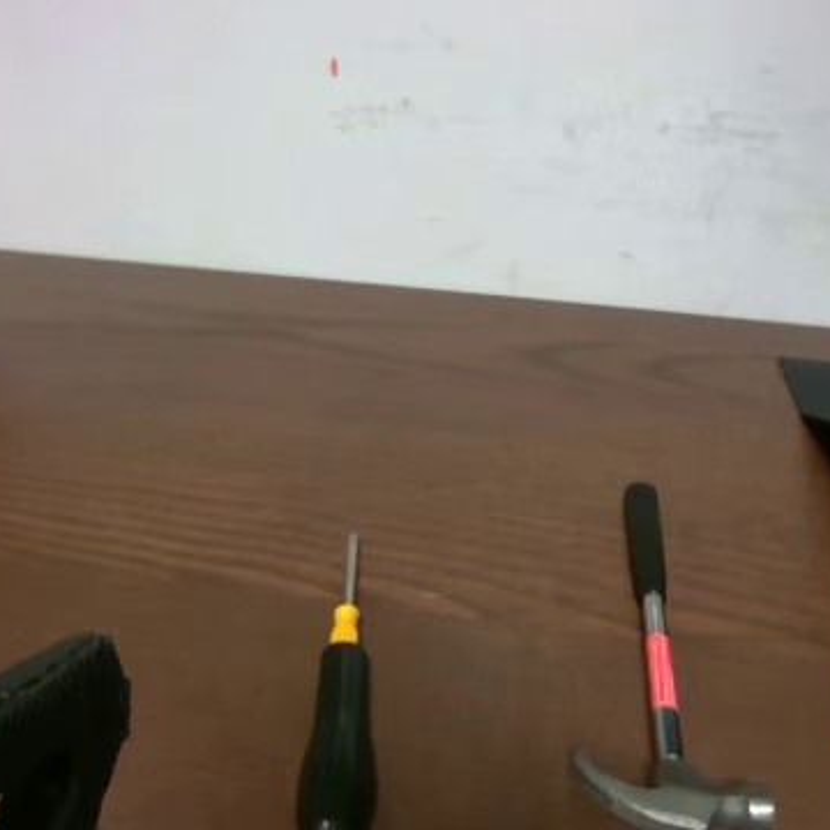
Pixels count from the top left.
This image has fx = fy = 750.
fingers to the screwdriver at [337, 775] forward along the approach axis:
9.5 cm.
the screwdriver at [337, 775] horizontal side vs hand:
Left.
